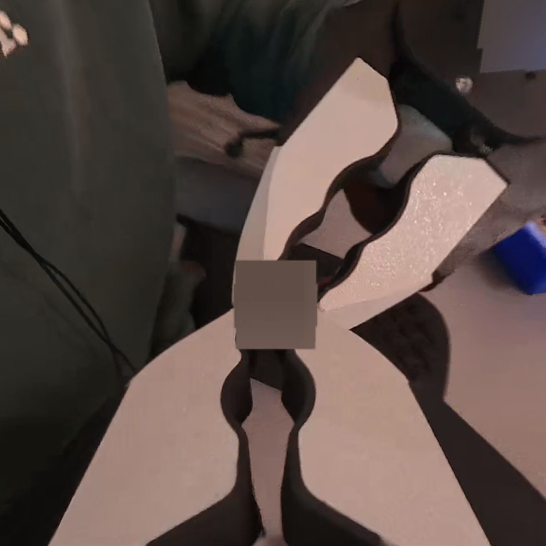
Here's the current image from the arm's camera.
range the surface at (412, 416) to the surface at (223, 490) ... 3.9 cm
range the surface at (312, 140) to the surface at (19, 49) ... 12.2 cm
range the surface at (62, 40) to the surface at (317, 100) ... 12.1 cm
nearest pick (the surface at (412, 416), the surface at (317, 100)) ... the surface at (412, 416)
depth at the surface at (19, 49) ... 18.8 cm
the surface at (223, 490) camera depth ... 6.8 cm
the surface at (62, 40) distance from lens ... 20.7 cm
